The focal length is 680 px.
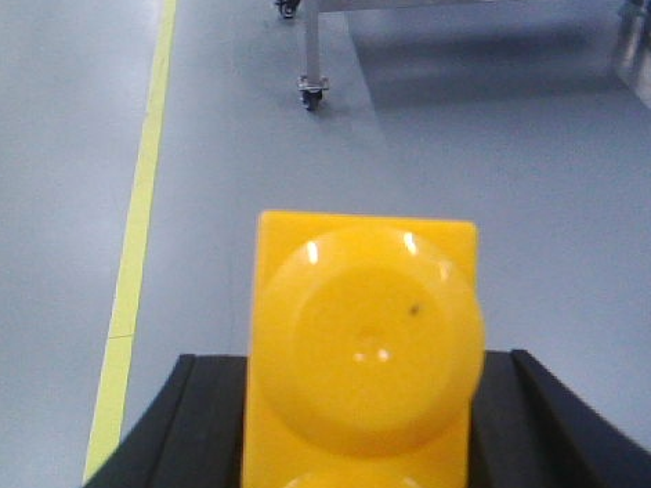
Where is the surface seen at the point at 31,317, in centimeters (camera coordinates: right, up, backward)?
(-65.7, -16.3, -157.3)

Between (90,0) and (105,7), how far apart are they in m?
0.12

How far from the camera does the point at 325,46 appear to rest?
8.301 ft

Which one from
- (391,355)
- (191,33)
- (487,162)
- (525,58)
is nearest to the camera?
(391,355)

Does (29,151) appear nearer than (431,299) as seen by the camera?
No

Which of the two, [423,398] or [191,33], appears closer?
[423,398]

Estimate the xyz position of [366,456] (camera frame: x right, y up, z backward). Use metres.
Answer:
(0.005, -0.027, -0.088)

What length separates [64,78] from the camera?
241.3cm

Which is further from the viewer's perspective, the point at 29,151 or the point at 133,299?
the point at 29,151

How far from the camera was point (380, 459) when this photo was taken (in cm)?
8.8

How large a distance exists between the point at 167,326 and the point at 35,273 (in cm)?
39.5

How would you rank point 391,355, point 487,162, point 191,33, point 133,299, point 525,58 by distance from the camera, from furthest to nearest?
point 191,33 → point 525,58 → point 487,162 → point 133,299 → point 391,355

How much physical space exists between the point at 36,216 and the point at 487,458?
74.84 inches

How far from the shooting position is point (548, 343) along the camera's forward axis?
56.47 inches

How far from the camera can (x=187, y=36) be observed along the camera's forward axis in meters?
2.65

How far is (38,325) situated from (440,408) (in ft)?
5.29

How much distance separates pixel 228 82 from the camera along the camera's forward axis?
2.35 meters

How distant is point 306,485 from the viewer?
0.09 m

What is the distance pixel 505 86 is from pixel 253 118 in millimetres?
852

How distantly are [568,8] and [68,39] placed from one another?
199.2 cm

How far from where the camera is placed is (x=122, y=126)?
2172 mm

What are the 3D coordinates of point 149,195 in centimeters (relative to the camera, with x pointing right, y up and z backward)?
(-48.0, 13.3, -189.3)

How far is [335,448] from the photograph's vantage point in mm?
87
